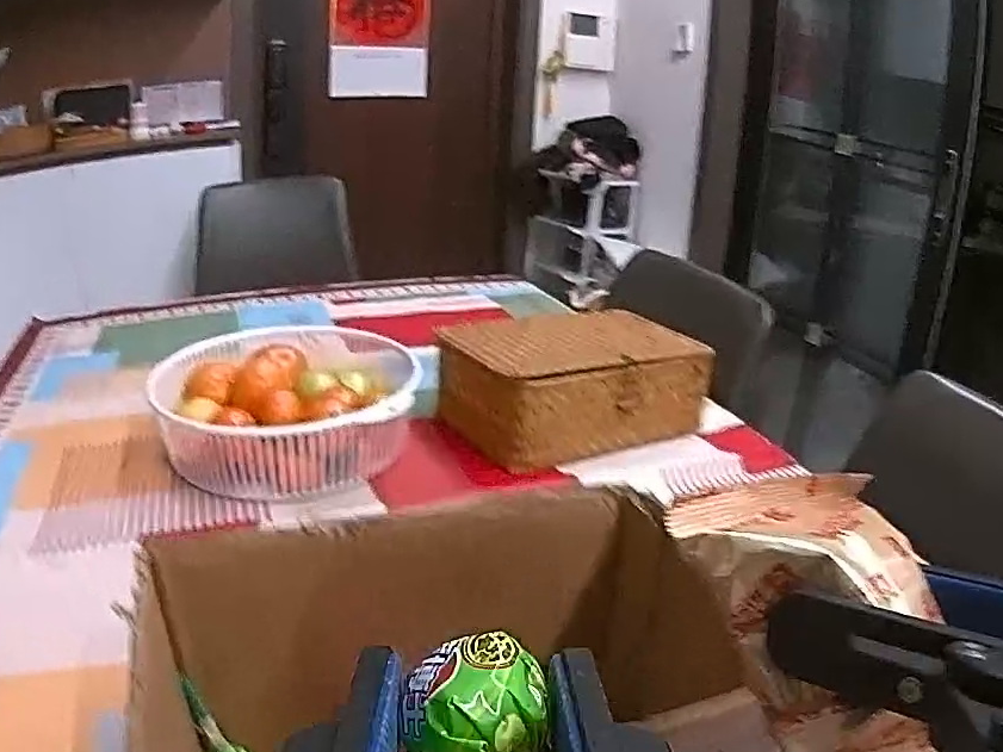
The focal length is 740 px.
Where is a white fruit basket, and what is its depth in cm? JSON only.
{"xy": [288, 414], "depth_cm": 58.8}
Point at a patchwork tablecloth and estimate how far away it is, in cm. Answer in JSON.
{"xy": [43, 533], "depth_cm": 53.9}
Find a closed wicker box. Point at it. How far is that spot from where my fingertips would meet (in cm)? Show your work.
Where the fingertips would meet: pixel (473, 675), depth ~ 13.1 cm
Closed wicker box: pixel (574, 384), depth ~ 64.5 cm
Ahead = object depth - fingertip depth = 64.5 - 13.1 = 51.4 cm
Right of the fingertips ~ 8.9 cm
Down from the fingertips ~ -12.4 cm
Straight-line distance = sqrt(ahead**2 + right**2 + down**2) = sqrt(51.4**2 + 8.9**2 + (-12.4)**2) = 53.6 cm
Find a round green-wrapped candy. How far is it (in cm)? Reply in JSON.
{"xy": [481, 708], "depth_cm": 10.9}
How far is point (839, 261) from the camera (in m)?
1.625
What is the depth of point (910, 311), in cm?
140.8
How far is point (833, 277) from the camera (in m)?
1.657
